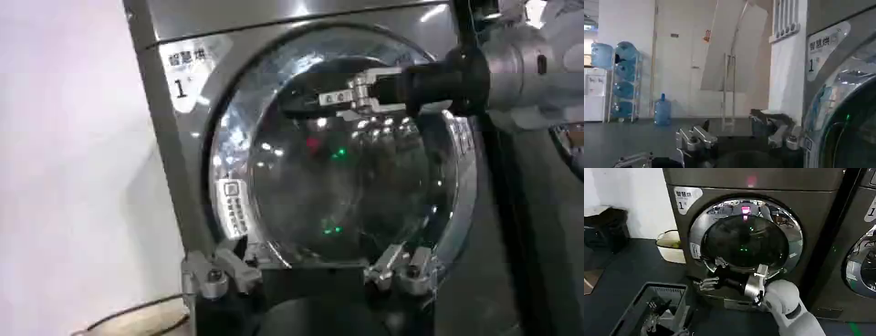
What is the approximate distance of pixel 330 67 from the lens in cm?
43.1

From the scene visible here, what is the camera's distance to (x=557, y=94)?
0.967 feet

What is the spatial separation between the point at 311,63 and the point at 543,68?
10.26 inches

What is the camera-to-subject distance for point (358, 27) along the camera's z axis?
0.422 metres

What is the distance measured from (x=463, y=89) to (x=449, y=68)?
0.024 meters

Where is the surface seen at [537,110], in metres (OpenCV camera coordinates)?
(0.255, -0.061, 0.312)

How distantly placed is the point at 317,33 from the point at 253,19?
0.094 metres

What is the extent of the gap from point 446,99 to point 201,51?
320 millimetres

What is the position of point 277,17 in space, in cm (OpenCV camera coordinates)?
(-2.2, -22.0, 43.6)

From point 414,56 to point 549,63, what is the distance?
16.7 cm

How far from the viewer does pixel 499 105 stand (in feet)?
1.006

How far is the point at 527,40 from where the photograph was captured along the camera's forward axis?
292 millimetres

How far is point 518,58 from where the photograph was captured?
29.0 cm

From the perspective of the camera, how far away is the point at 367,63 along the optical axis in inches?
16.93

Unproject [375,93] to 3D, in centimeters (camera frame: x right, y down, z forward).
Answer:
(8.0, -7.2, 29.1)

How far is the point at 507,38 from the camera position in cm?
30.0

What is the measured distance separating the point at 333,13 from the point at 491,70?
0.248 meters

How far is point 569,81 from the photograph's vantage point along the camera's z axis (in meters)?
0.285
